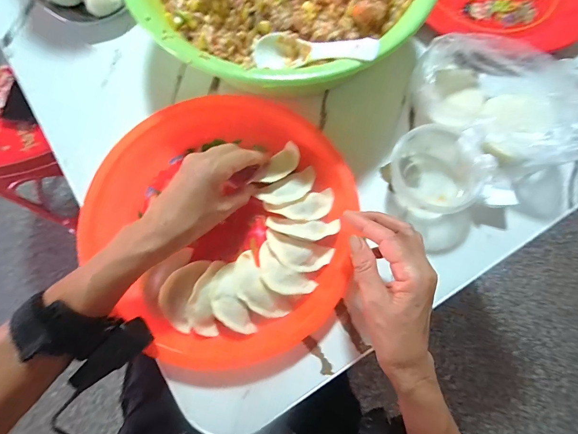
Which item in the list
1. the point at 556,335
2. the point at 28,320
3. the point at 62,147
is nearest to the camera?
the point at 28,320

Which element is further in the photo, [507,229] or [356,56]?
[507,229]

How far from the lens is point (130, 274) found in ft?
0.882

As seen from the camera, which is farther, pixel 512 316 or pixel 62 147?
pixel 512 316

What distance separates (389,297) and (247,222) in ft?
0.612

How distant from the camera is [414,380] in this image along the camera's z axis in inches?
9.32

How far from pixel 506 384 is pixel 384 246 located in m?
0.962

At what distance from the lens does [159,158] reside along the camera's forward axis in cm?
37.4

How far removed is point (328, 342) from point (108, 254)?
9.16 inches

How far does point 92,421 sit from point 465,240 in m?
1.128

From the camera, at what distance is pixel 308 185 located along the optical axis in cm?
35.6

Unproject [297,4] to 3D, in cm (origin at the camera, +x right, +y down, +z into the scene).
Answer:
(1.0, -22.9, 33.9)

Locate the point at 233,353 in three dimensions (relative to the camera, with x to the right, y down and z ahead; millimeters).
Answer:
(-60, 149, 327)

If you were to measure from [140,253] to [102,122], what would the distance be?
25.0cm

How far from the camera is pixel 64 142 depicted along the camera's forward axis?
392mm

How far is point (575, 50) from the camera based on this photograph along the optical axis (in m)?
0.398

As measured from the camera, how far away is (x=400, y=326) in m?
0.235

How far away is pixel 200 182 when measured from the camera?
0.282m

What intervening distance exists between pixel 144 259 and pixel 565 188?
48.1 cm

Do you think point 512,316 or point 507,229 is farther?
point 512,316

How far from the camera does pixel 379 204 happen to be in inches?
14.41

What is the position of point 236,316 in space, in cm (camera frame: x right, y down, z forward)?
(-5.5, 10.4, 31.6)

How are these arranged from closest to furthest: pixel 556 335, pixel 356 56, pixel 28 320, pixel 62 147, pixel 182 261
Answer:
pixel 28 320 → pixel 356 56 → pixel 182 261 → pixel 62 147 → pixel 556 335
